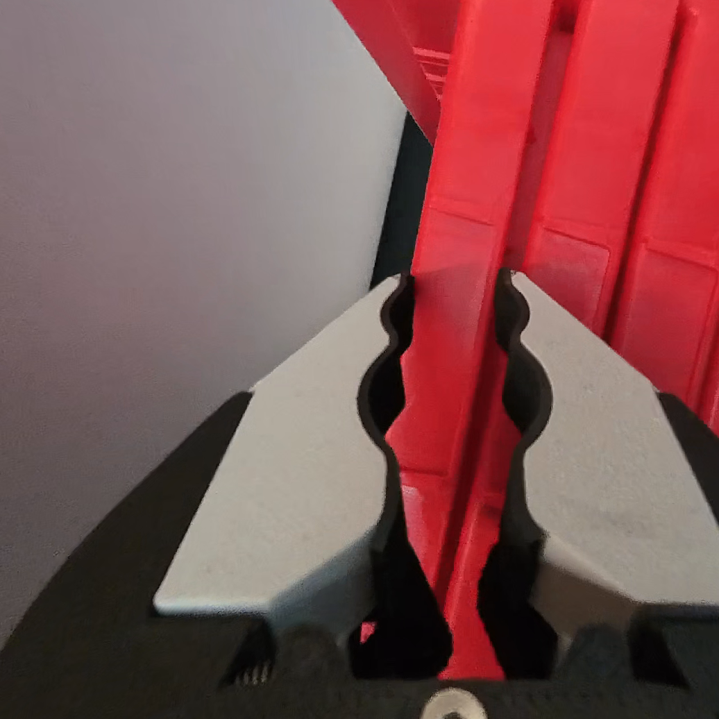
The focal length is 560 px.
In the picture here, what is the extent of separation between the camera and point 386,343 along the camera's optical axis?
0.107m

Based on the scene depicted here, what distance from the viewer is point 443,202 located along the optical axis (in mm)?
146

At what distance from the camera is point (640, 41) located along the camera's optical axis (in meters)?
0.129

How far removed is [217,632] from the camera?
0.214 feet

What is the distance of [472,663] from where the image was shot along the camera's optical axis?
0.517ft

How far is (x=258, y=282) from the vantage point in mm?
409

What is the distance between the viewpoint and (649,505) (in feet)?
0.226

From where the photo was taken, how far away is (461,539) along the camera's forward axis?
0.154 m

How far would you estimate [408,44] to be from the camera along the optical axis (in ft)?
0.607

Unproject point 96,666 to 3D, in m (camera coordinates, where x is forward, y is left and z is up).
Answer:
(0.064, 0.026, -0.031)
